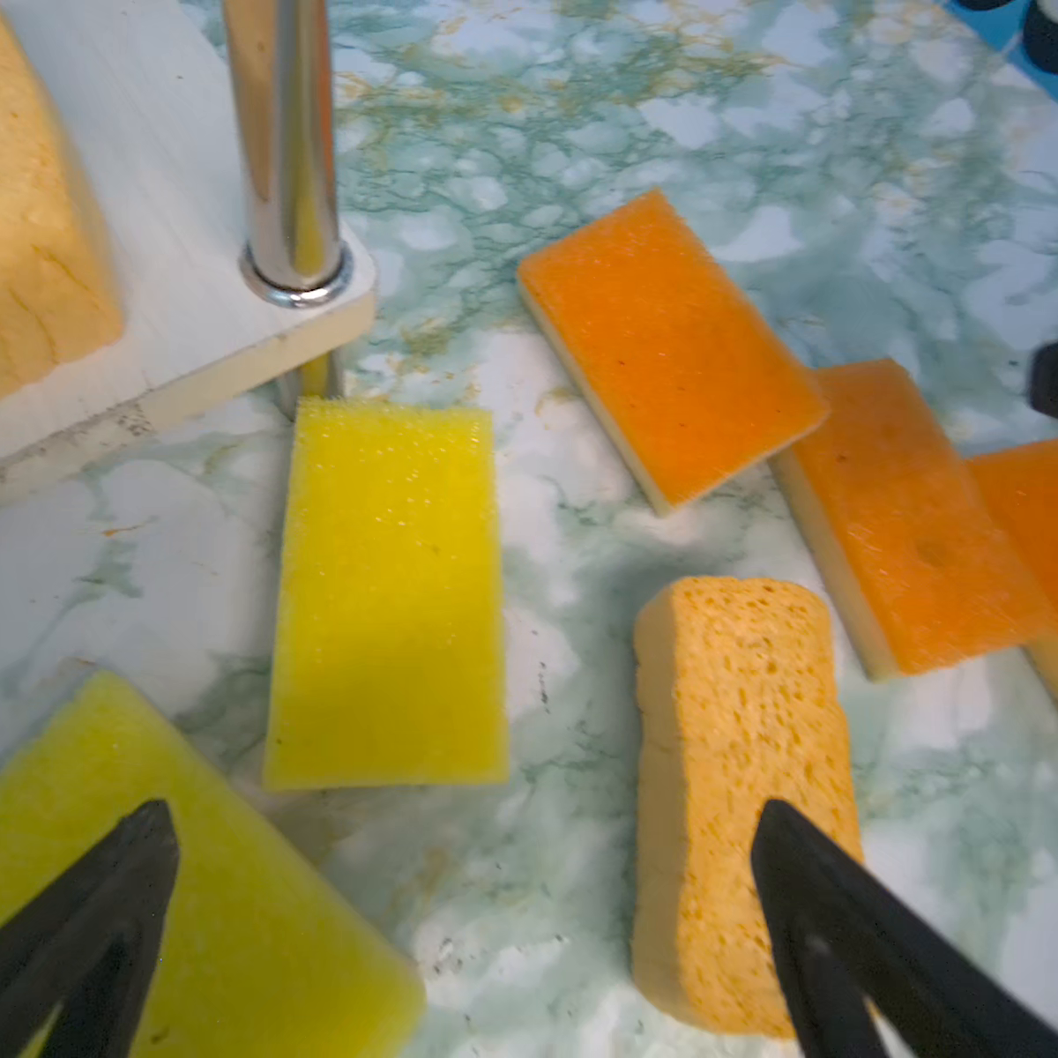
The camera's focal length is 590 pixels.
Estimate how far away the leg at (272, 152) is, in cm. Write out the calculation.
Physical size: about 2.1 cm
Endpoints: (241, 155), (332, 149)
Size in the image = sqrt((332 - 241)^2 + (155 - 149)^2) = 91 px
Depth = focal length * physical size / size in the image = 590 * 2.1 / 91 = 13.6 cm
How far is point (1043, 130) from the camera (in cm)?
40.5
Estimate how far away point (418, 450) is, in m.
0.20
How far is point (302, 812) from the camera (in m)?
0.17
